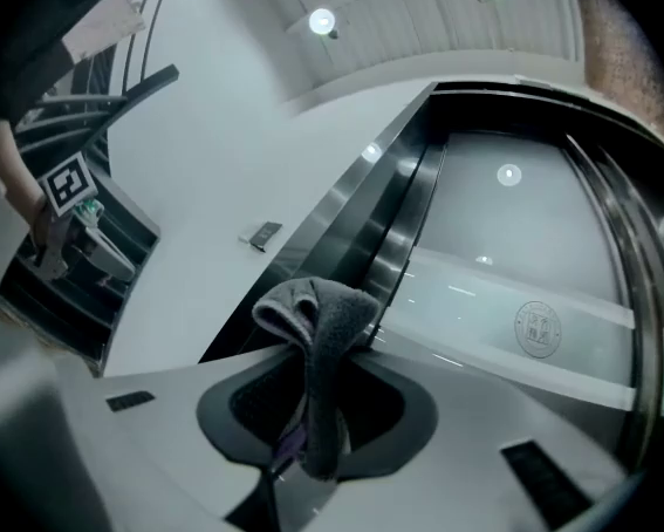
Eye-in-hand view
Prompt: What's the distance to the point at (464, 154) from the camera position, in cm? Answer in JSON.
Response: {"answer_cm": 63.2}

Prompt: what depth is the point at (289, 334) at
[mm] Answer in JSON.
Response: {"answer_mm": 94}

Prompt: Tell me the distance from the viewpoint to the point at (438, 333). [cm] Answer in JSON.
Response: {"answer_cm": 35.1}

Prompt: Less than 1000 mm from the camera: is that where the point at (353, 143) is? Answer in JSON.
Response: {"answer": true}

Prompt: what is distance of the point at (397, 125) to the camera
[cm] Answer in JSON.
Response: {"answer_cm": 53.3}

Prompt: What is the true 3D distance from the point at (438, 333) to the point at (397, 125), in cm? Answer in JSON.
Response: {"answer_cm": 70.2}

